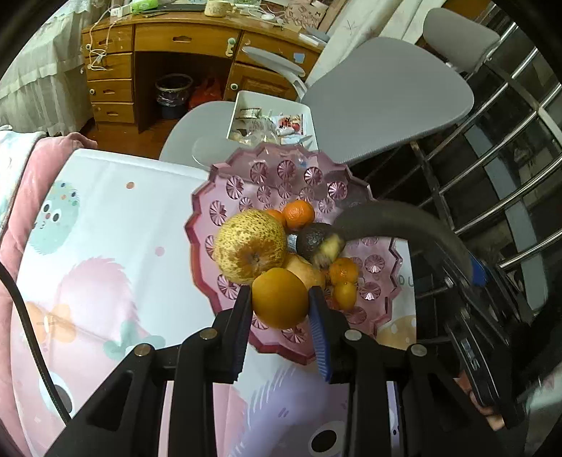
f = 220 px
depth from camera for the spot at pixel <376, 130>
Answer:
383 millimetres
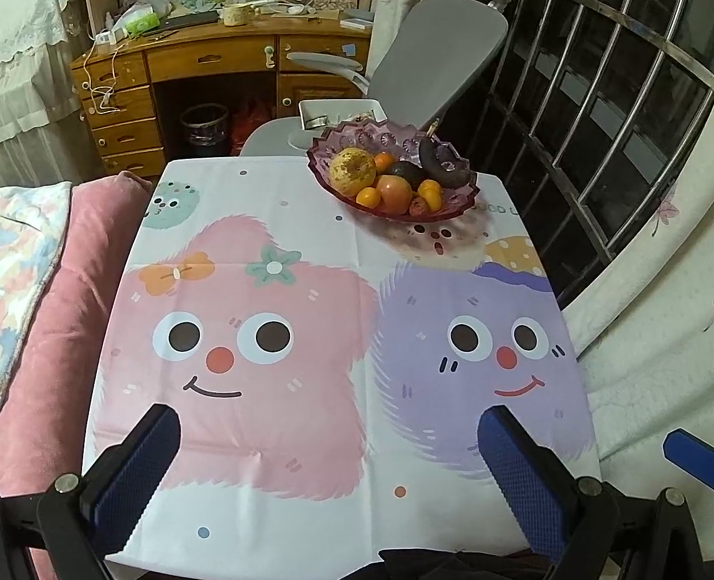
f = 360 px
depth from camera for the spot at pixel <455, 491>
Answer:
342 millimetres
